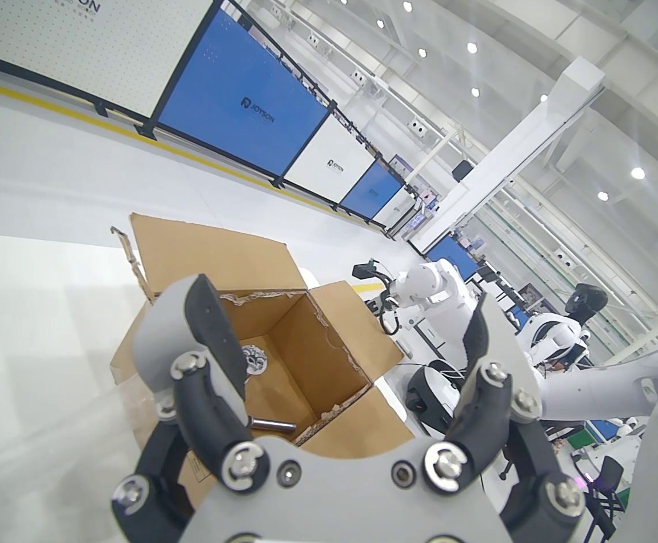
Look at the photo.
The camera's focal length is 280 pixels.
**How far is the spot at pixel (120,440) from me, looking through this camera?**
33 cm

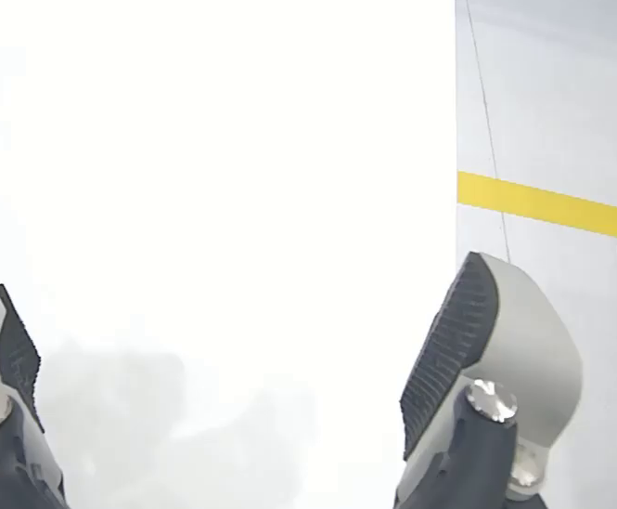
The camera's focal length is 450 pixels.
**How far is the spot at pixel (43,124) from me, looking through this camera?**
25 cm

